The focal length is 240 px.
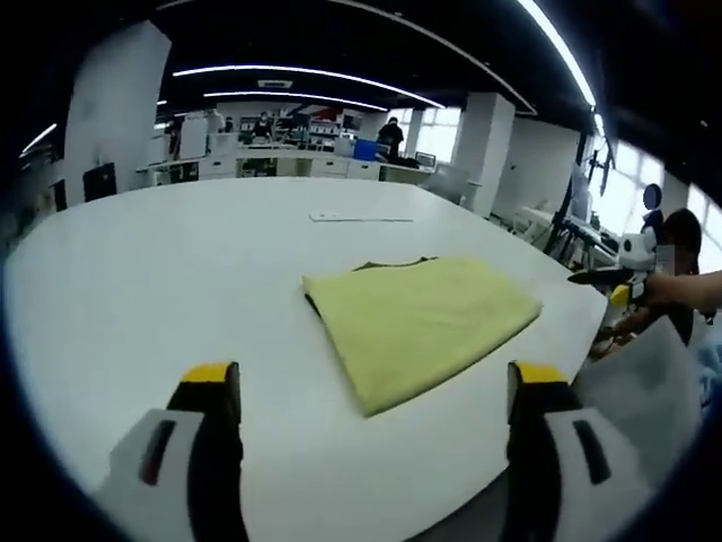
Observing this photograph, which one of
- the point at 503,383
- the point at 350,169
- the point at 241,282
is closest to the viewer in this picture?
the point at 503,383

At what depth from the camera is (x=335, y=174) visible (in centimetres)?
239.5

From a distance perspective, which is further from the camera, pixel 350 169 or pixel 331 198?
pixel 350 169

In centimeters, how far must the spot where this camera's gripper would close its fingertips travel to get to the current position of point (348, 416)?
9.2

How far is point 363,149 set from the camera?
8.627ft

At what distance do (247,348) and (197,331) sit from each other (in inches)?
2.69

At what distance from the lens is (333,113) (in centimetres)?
587.8

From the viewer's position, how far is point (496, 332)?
0.293 m

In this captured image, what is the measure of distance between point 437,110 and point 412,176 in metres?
3.714

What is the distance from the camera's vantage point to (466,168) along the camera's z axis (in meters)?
4.121

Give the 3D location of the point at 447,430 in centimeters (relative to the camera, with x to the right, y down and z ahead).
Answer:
(6.7, 14.8, 16.6)

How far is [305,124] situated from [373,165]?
4.003 metres

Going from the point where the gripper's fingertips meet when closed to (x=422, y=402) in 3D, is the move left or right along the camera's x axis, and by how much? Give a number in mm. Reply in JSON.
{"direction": "right", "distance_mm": 50}

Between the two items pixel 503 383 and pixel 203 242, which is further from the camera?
pixel 203 242

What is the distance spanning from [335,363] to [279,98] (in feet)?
23.794

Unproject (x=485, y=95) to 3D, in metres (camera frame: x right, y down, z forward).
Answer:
(2.204, -3.263, 3.344)

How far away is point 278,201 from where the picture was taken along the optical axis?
2.165ft

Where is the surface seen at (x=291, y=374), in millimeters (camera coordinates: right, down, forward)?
(-75, 103, 198)

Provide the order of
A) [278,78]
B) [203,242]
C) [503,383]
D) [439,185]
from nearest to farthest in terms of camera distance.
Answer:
[503,383], [203,242], [439,185], [278,78]

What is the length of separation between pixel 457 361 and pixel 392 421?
10.9cm

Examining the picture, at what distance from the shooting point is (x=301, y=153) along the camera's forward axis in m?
2.524

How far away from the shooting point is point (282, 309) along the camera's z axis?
274 millimetres

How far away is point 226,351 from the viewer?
19.8cm

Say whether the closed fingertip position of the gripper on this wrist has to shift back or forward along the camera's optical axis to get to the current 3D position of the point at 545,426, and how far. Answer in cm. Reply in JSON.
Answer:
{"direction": "back", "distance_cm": 7.7}

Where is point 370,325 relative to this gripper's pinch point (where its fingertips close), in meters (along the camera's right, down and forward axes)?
(0.001, 0.021, 0.148)

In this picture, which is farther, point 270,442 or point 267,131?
point 267,131

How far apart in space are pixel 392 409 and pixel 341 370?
0.202 feet
